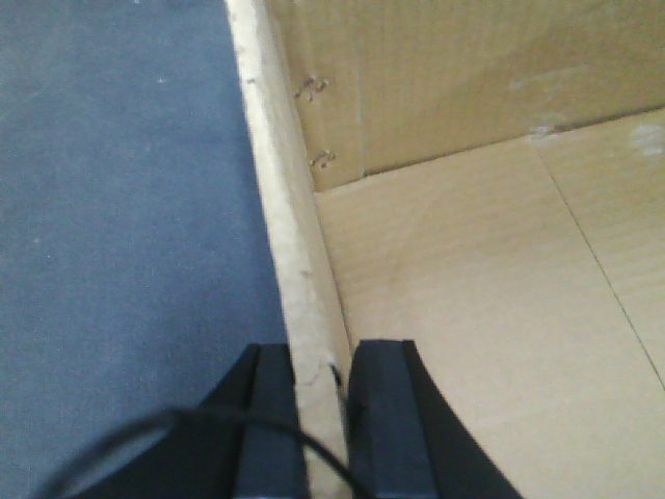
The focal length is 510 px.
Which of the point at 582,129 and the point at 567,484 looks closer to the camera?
the point at 567,484

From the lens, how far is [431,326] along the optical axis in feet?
0.938

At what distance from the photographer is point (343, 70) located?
0.246 meters

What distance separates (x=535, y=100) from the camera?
305 millimetres

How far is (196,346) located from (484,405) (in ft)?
0.710

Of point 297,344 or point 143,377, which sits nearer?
point 297,344

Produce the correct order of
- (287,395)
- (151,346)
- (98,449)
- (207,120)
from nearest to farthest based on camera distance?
(287,395), (98,449), (151,346), (207,120)

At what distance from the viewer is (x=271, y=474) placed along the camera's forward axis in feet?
0.233

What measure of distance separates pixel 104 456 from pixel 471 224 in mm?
255

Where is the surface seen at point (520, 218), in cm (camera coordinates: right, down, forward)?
(12.1, -0.5, 31.3)

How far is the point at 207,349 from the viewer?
386 mm

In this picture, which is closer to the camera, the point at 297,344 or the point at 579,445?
the point at 297,344

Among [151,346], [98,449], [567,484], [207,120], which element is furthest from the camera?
[207,120]

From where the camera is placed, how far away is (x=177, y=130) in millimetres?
528

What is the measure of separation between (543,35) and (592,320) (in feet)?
0.507

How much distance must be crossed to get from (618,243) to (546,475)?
139mm

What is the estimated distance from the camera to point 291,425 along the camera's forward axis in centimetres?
8.1

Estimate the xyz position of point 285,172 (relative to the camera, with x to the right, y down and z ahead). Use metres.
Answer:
(-0.008, -0.013, 0.119)

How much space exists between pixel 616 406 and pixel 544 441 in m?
0.041

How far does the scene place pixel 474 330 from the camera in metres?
0.285

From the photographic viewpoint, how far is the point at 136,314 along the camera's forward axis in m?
0.421

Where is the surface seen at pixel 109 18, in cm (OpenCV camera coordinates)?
(-25.8, -25.5, 63.4)

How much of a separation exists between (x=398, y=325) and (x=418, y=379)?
20.0cm
